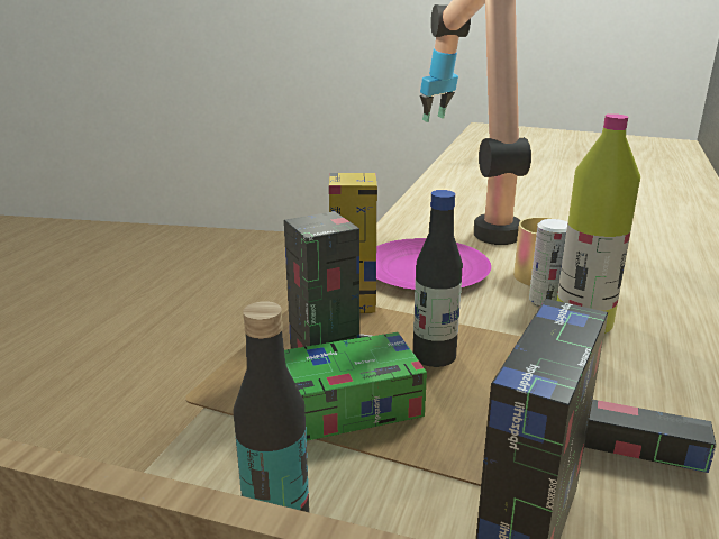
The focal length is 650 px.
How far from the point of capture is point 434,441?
2.366ft

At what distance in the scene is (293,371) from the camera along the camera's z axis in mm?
740

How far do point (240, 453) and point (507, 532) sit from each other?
0.750 feet

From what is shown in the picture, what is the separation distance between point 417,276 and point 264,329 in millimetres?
350

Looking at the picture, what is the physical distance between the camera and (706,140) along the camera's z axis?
1937 mm

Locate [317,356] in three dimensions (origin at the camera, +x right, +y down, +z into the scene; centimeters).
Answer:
(-4.9, 10.2, 76.8)

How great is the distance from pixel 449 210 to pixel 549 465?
0.39 meters

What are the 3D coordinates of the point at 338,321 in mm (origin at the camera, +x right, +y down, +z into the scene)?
(-25, 65, 810)

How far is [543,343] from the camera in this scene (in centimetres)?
51.9

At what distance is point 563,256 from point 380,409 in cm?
38.6

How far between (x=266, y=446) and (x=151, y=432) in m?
1.66

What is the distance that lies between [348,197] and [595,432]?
45.1 centimetres

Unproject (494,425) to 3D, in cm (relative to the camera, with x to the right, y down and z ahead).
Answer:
(10.1, 11.6, 48.1)

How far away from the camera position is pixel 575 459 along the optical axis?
22.58 inches

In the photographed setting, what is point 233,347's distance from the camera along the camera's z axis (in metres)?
2.52

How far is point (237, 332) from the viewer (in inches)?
102.97

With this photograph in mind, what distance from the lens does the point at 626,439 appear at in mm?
686

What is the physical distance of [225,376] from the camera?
0.84 meters
